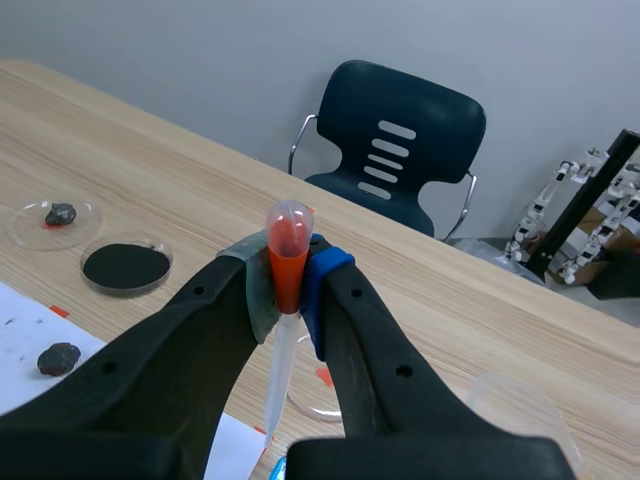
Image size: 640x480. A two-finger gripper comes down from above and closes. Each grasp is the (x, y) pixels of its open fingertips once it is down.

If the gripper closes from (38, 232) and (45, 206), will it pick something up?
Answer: No

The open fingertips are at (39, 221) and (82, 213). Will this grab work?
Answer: Yes

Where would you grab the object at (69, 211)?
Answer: [[42, 209], [84, 226]]

